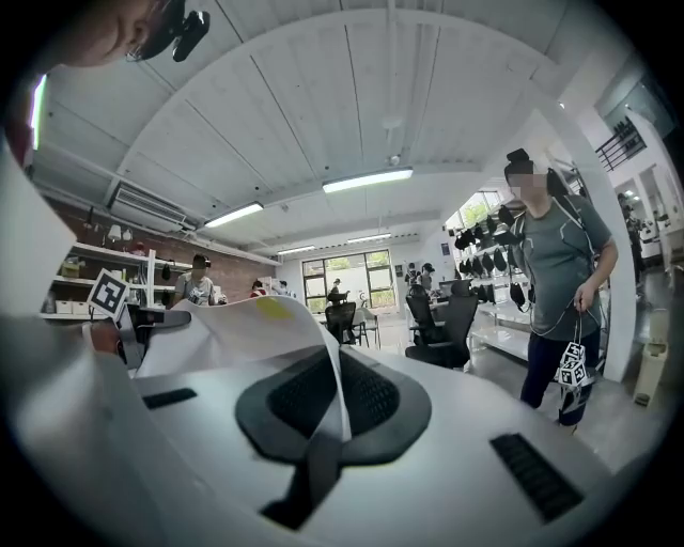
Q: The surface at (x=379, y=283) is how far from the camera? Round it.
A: 4.9 meters
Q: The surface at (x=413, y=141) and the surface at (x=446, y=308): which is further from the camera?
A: the surface at (x=446, y=308)
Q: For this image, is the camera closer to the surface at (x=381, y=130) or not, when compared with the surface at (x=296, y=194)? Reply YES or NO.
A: YES
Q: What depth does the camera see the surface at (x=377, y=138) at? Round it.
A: 1.6 meters
